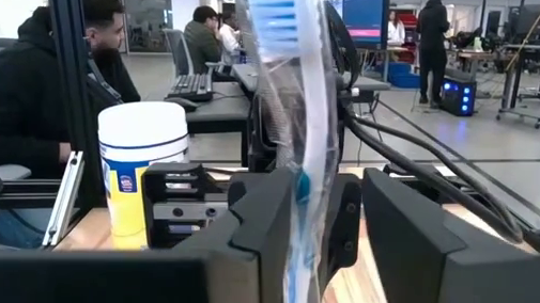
Need to align with the brush located at 305,194: what's my horizontal and vertical correction? Roughly is fine. Answer: 0.01 m left / 0.01 m down
